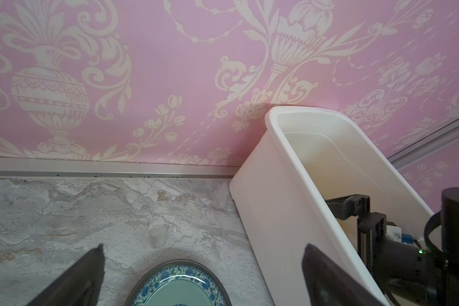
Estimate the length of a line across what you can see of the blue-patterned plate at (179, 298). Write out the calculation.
True size ~ 13.0 cm
Opposite edges: (131, 292), (226, 292)
Apparent size = 226 - 131 = 95 px
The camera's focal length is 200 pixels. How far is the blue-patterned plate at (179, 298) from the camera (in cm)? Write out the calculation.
Distance = focal length * true size / apparent size = 200 * 13.0 / 95 = 27.4 cm
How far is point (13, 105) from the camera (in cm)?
25.3
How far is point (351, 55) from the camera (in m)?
0.301
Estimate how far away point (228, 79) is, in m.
0.289
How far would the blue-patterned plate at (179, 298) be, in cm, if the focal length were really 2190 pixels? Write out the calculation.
Distance = focal length * true size / apparent size = 2190 * 13.0 / 95 = 299.7 cm
